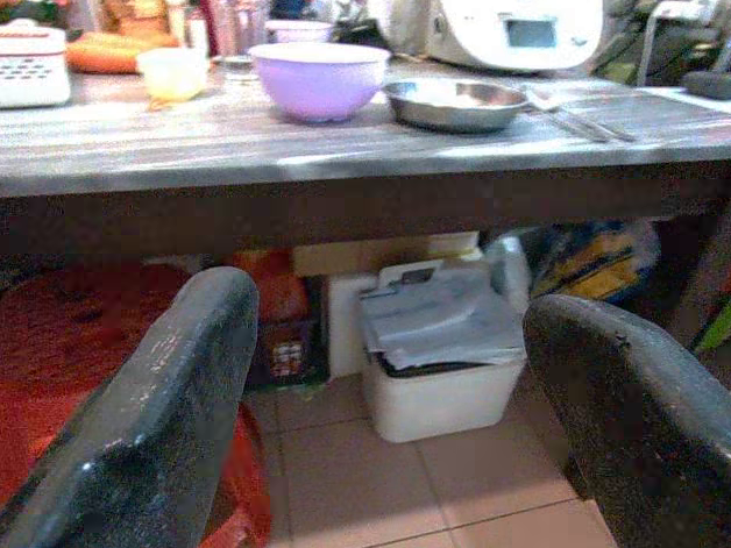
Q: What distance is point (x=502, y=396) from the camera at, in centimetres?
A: about 100.4 centimetres
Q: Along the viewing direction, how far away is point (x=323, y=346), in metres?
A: about 1.124 metres
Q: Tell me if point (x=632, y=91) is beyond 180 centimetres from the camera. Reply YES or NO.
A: NO
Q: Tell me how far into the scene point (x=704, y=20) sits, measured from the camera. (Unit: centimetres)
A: about 85.2 centimetres
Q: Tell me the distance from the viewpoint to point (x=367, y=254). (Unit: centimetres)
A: about 100.1 centimetres
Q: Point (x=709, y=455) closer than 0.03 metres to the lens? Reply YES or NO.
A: NO
